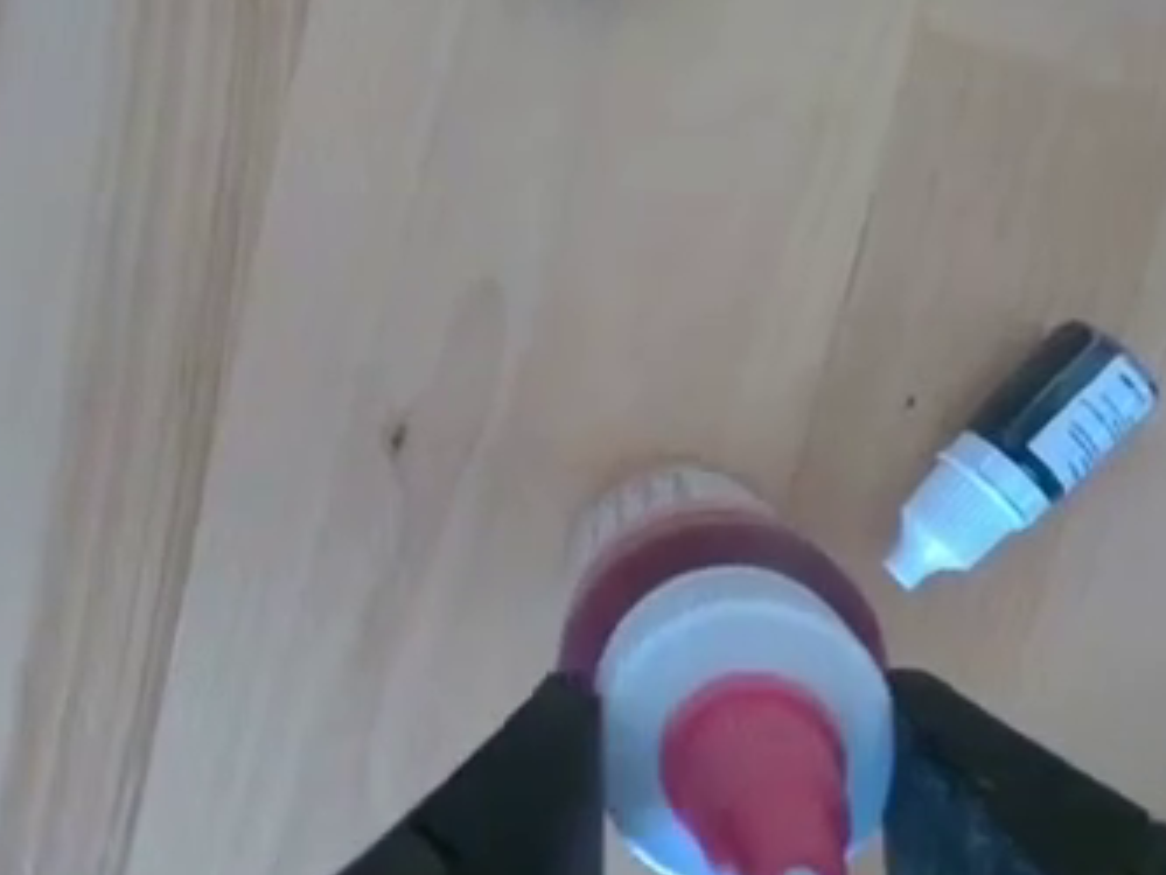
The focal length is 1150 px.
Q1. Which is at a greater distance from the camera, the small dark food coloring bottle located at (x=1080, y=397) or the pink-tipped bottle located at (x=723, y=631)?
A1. That's the small dark food coloring bottle.

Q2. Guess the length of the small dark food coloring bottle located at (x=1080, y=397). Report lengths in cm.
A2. 4.8 cm, roughly.

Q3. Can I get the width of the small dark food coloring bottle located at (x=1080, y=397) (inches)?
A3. Around 0.7 in across.

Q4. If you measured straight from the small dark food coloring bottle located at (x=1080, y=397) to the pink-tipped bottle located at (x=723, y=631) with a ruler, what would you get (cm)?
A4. About 10.3 cm.

